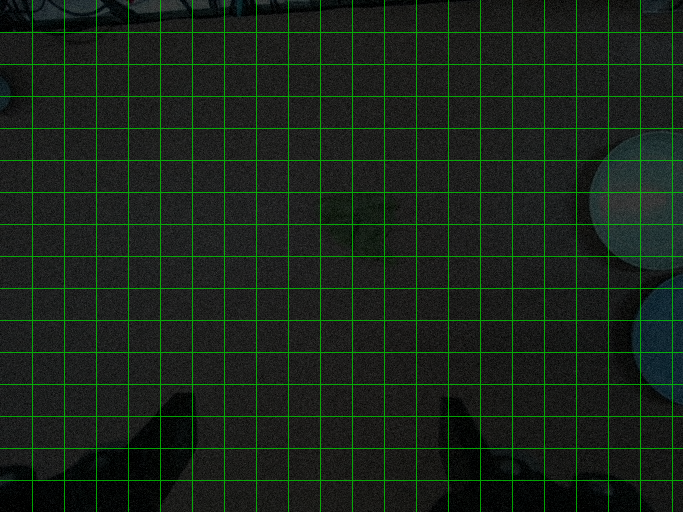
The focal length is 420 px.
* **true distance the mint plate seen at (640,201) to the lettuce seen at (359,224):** 0.417 metres.
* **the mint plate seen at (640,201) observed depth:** 0.605 metres.
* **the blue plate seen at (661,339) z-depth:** 0.603 metres.
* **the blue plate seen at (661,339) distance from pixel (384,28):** 0.618 metres.
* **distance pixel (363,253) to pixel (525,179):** 0.266 metres.
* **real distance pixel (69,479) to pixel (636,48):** 0.803 metres.
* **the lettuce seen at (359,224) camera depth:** 0.613 metres.
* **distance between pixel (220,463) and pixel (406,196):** 0.493 metres.
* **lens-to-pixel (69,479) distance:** 0.103 metres.
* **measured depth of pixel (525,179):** 0.615 metres.
